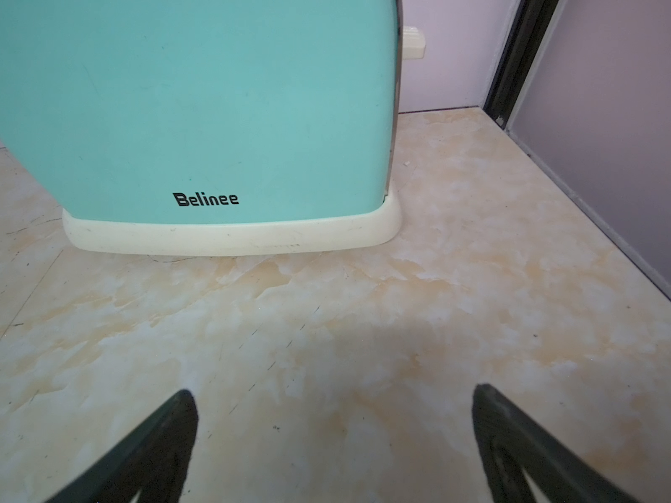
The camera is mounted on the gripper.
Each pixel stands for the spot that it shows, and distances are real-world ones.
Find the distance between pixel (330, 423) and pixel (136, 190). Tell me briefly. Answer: They're about 187 mm apart.
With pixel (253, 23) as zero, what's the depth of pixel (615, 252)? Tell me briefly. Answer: Roughly 109 mm farther from the camera.
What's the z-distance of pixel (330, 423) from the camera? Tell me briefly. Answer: About 163 mm.
